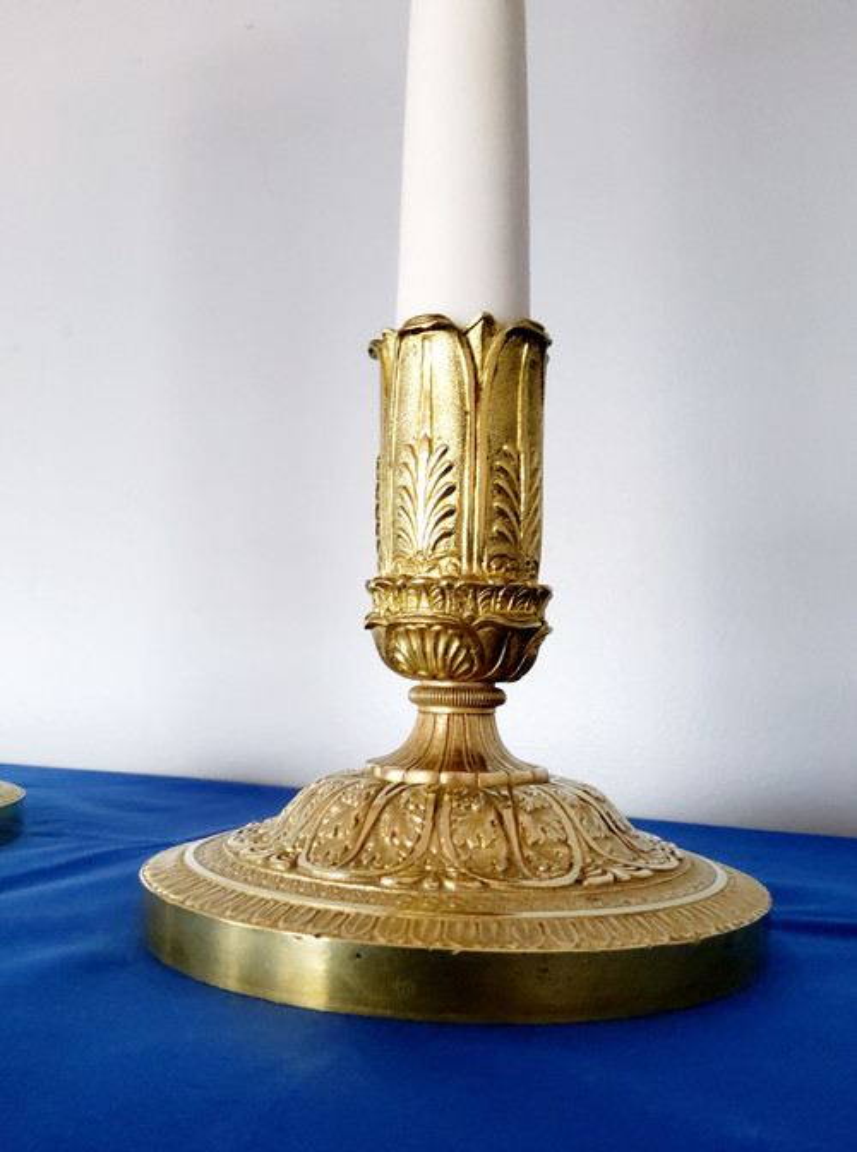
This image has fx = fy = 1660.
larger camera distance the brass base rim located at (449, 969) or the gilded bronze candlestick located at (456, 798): The gilded bronze candlestick.
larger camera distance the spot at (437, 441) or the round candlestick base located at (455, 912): The spot at (437, 441).
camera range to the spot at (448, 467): 33.8 cm.
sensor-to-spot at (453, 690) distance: 34.4 cm.
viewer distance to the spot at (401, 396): 34.6 cm.
